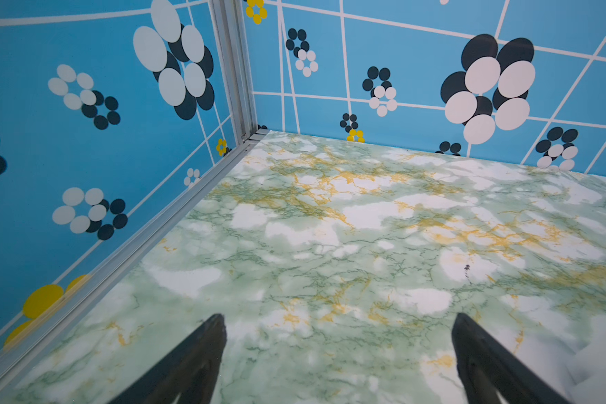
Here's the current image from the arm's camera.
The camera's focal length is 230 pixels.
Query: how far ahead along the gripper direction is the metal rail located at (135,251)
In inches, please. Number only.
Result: 5.5
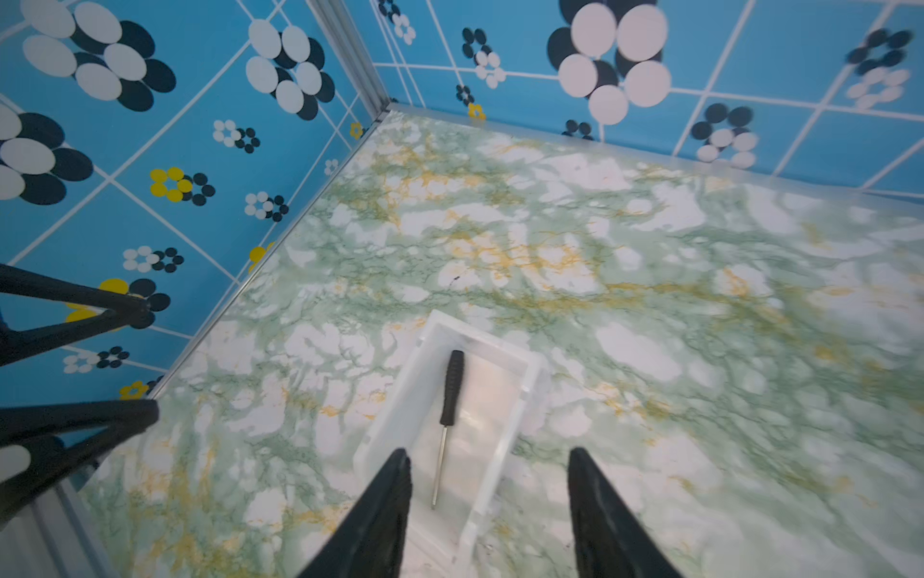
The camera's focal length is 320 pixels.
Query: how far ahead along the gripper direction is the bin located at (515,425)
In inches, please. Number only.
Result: 4.8
